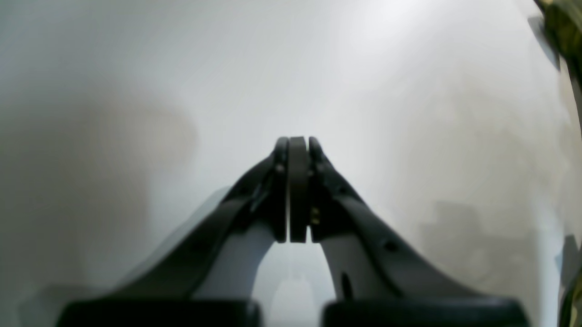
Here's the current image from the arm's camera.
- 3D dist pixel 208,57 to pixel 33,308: 6.9 inches
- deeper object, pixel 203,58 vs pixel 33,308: pixel 203,58
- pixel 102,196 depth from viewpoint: 5.6 inches
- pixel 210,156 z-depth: 6.4 inches
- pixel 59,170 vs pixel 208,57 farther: pixel 208,57
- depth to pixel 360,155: 7.4 inches
